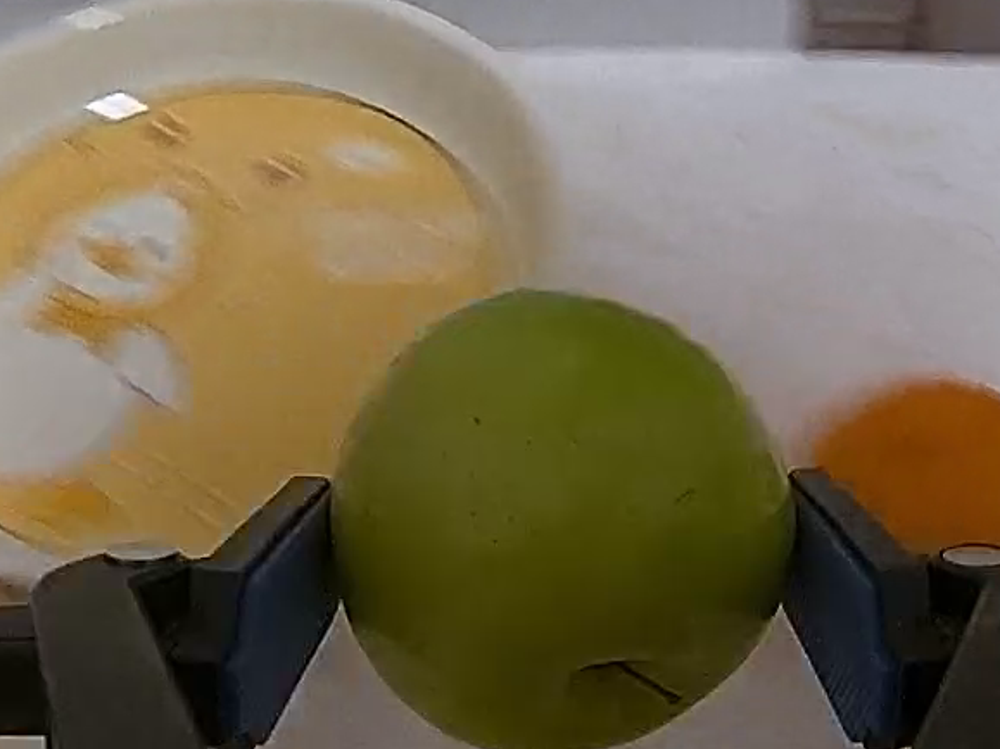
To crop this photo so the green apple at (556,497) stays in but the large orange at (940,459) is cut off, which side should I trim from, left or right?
Right
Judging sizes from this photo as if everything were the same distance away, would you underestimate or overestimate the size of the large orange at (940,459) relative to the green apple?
Underestimate
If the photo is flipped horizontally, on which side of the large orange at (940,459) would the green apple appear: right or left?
Right
